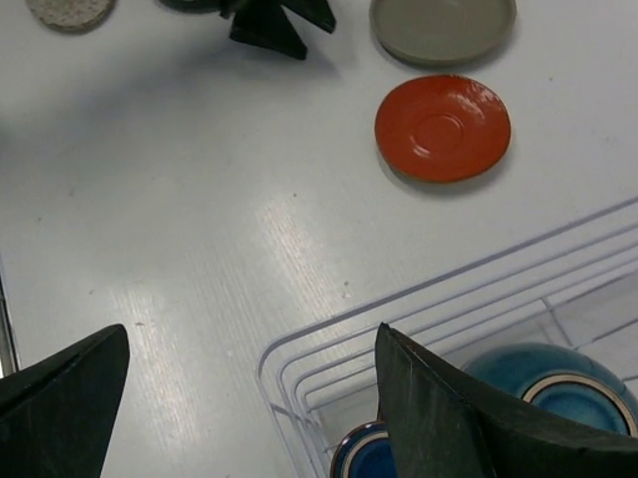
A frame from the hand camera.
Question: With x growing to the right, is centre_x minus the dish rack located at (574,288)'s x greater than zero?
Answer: No

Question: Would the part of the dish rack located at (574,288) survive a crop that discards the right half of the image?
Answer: No

